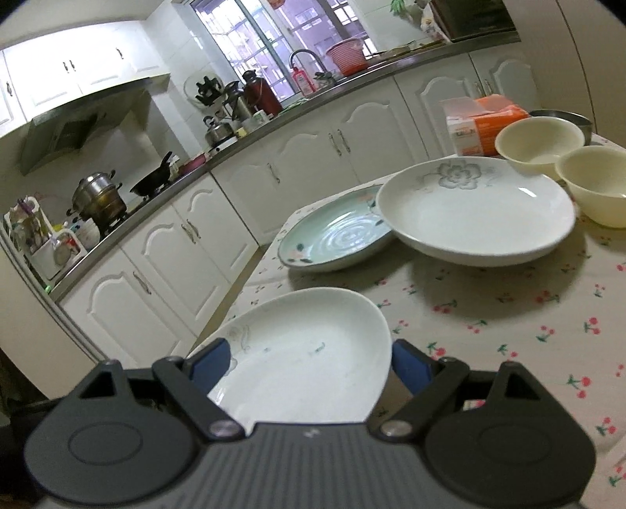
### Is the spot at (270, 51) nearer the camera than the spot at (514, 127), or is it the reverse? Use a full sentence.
Out of the spot at (270, 51) and the spot at (514, 127), closest to the camera is the spot at (514, 127).

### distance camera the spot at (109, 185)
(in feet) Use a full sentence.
From where the picture was taken, the spot at (109, 185) is about 3.5 ft away.

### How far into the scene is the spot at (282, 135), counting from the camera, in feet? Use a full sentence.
From where the picture was taken, the spot at (282, 135) is about 4.1 ft away.

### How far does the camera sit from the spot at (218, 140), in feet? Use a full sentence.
Seen from the camera, the spot at (218, 140) lies at a depth of 5.1 ft.

